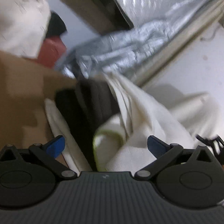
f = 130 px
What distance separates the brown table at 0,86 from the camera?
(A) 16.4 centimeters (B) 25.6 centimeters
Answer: (A)
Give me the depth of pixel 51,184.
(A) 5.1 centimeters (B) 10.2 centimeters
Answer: (A)
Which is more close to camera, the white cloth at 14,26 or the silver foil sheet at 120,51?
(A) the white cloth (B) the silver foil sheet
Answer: (A)
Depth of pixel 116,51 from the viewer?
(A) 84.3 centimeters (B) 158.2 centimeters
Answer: (A)
